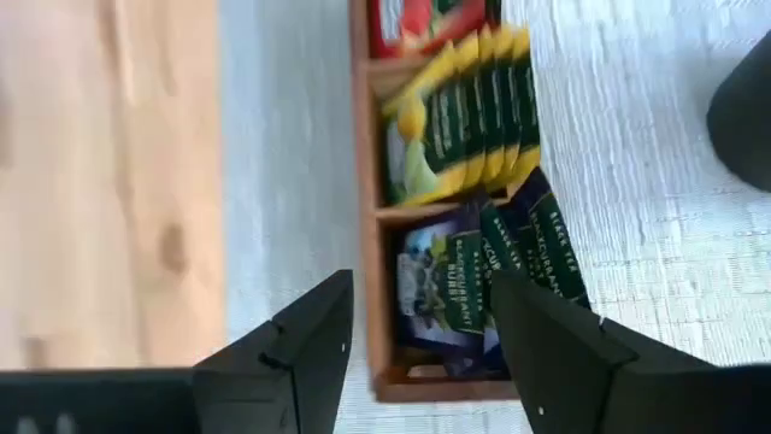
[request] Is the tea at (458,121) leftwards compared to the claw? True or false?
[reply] false
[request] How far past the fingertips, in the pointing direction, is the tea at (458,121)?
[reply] 7.6 centimetres
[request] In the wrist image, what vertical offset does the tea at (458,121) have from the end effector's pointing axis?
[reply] up by 3.6 centimetres
